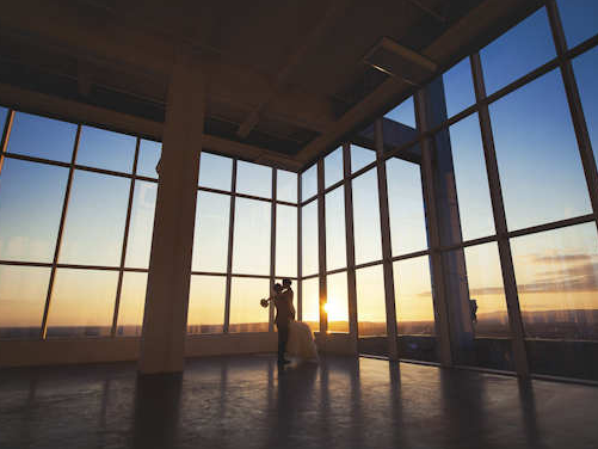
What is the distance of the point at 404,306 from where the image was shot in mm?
7270

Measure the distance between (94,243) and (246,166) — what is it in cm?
473

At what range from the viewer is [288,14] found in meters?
6.73

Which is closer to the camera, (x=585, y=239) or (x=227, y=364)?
(x=585, y=239)

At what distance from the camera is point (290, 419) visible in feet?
9.32

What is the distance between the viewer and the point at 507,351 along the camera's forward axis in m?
5.25

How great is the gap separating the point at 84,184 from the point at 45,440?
797cm

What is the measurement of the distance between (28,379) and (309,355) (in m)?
4.67

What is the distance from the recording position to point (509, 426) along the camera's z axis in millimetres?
2502

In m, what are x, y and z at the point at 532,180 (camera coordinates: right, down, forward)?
(3.74, -0.69, 5.19)

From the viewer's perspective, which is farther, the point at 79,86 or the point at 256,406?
the point at 79,86

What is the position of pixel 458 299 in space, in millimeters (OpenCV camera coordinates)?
(3003, 1399, 6168)

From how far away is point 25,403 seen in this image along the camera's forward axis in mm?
3785

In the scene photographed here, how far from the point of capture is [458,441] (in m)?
2.21

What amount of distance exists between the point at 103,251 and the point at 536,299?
9414 mm

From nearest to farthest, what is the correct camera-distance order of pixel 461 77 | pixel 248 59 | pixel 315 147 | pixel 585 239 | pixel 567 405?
pixel 567 405 < pixel 585 239 < pixel 461 77 < pixel 248 59 < pixel 315 147

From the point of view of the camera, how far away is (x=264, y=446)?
7.31ft

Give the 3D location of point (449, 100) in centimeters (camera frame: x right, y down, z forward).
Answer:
(306, -250, 672)

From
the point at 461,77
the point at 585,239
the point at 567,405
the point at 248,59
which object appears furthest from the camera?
the point at 248,59

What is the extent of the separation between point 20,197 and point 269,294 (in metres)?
6.62

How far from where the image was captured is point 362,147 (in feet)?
29.8

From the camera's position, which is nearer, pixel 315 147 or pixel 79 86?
pixel 79 86

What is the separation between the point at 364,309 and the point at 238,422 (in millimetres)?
5945
